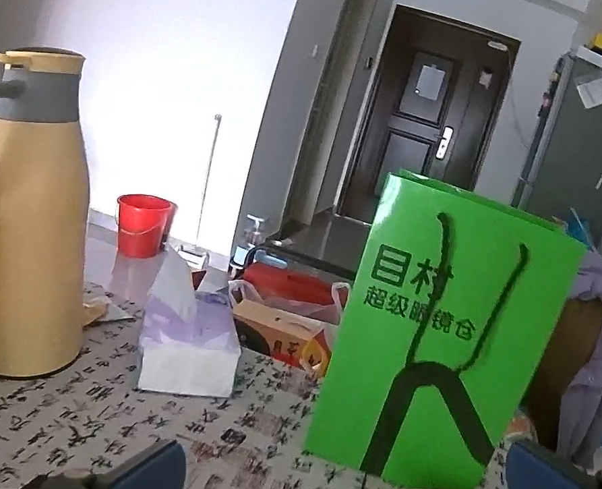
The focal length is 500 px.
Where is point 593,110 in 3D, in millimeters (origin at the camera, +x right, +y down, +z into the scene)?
(1753, -889, 2651)

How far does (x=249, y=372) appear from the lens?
23.78 inches

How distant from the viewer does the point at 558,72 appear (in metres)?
2.79

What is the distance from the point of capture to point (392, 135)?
16.297ft

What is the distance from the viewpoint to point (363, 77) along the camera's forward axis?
4623 millimetres

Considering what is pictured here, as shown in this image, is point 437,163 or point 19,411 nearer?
point 19,411

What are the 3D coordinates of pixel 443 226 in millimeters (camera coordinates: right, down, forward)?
(117, -17, 406)

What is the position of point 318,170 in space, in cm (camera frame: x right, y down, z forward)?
(14.8, -65.6, 442.5)

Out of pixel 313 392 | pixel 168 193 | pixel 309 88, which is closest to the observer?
pixel 313 392

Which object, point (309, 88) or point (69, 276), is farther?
point (309, 88)

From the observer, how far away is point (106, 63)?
3039 millimetres

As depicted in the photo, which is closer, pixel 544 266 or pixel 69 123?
pixel 544 266

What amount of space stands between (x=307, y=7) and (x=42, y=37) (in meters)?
1.98

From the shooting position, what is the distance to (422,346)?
43.4 cm

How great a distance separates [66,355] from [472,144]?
15.636ft

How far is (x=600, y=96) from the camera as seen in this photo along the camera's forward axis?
261.3cm

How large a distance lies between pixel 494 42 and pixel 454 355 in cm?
486.2

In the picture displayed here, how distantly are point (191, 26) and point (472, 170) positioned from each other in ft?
10.20

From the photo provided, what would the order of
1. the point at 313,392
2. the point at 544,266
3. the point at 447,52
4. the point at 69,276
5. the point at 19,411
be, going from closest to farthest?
the point at 544,266
the point at 19,411
the point at 69,276
the point at 313,392
the point at 447,52

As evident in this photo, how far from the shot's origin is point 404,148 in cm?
495.0

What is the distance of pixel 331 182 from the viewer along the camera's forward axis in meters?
4.80

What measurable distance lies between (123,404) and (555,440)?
3.256 feet

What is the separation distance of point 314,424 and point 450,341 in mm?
162
